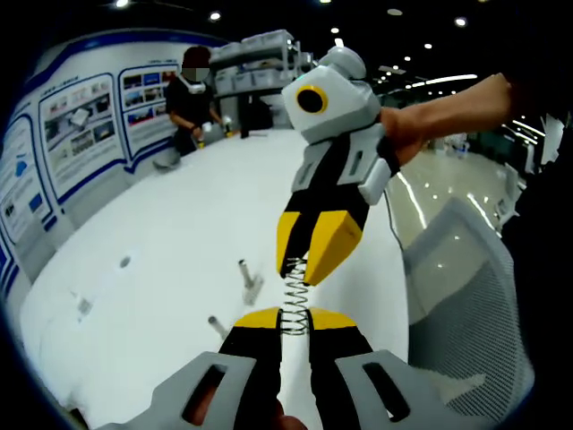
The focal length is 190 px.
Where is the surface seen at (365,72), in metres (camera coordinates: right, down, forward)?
(0.067, -0.130, 0.120)

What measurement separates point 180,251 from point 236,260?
0.467 feet

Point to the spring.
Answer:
(294,296)

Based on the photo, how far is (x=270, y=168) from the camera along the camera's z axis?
737mm

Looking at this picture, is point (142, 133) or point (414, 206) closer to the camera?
point (142, 133)

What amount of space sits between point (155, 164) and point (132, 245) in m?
0.650

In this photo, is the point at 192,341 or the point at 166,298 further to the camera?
the point at 166,298

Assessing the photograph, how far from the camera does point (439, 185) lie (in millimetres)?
2487

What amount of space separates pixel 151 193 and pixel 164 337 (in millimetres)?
654

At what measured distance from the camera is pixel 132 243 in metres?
0.386

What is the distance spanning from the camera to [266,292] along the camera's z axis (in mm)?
288

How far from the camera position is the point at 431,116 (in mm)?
158

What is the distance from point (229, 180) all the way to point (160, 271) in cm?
43.1

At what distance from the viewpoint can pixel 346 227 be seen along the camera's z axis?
11.1 centimetres

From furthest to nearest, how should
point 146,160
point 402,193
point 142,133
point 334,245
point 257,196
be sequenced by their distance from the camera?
1. point 402,193
2. point 146,160
3. point 142,133
4. point 257,196
5. point 334,245

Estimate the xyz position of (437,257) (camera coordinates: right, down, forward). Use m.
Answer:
(0.265, 0.068, 0.260)

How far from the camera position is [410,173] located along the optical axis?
2877 mm

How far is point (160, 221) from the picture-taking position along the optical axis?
18.27 inches
